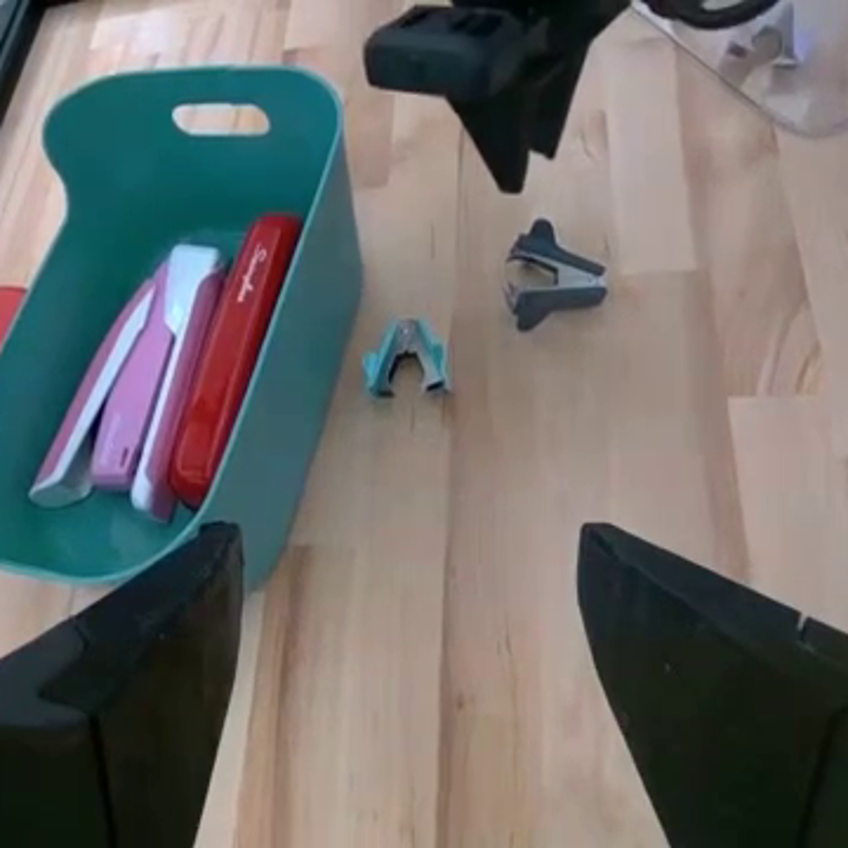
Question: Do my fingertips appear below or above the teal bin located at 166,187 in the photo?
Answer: Below

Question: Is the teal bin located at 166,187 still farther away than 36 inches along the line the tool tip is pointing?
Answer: No

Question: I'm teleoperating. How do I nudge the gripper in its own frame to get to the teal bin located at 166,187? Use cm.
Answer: Left: 12.5 centimetres, up: 3.7 centimetres and forward: 39.9 centimetres

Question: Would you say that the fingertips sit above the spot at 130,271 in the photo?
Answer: No

